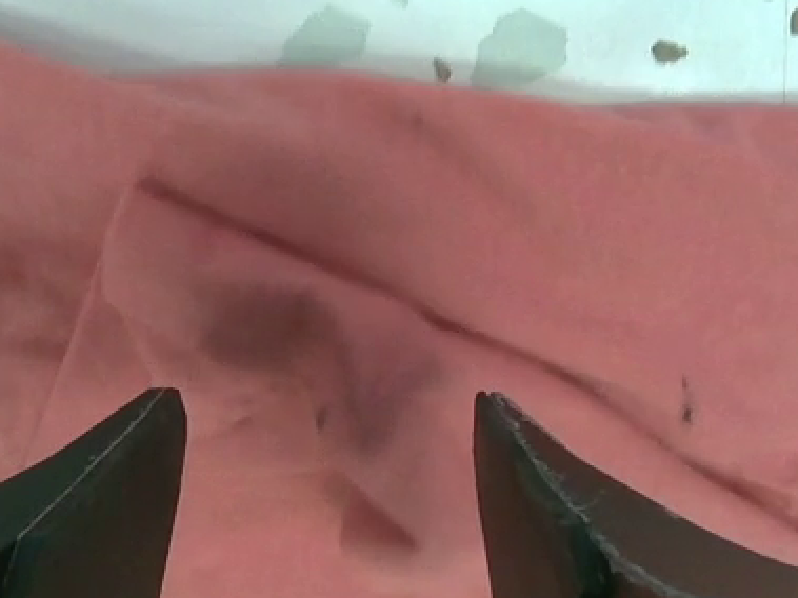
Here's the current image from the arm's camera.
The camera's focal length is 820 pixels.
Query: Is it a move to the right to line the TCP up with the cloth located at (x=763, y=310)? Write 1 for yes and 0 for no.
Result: 1
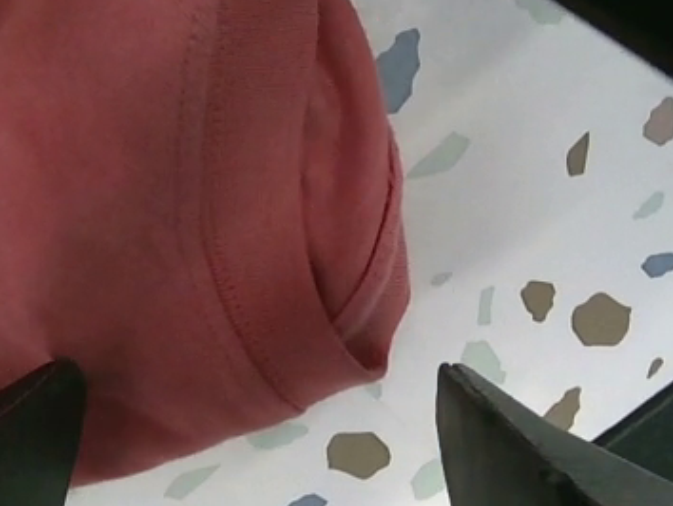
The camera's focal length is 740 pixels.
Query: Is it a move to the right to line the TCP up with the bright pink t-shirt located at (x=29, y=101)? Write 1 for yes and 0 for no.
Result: 0
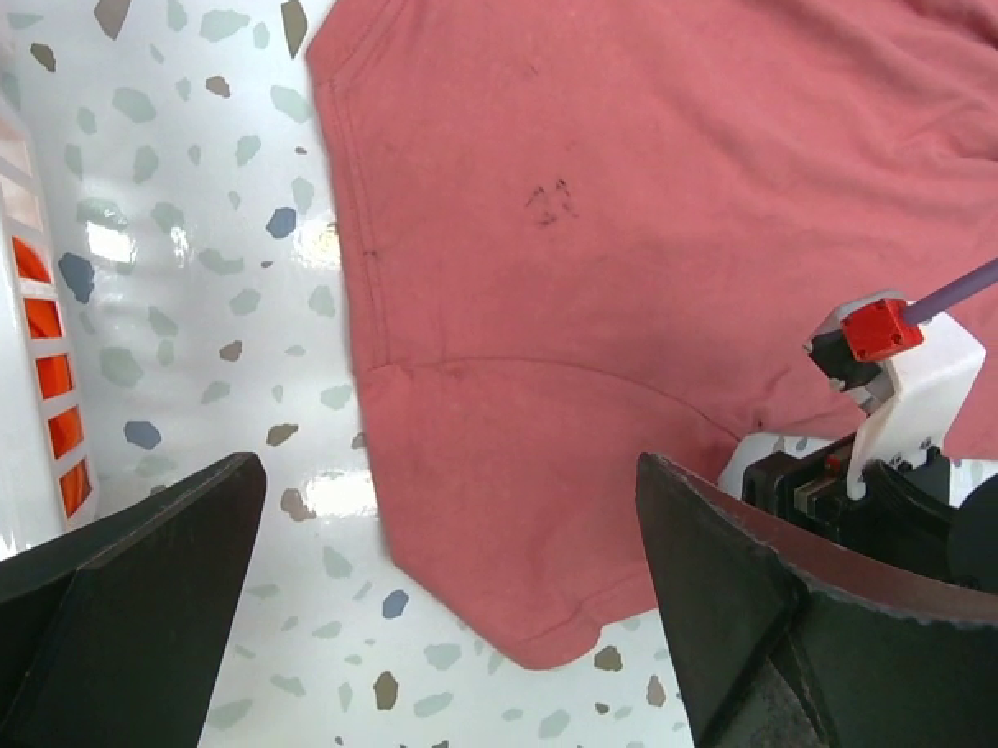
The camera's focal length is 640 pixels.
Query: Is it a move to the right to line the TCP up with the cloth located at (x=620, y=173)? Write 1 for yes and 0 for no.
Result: 1
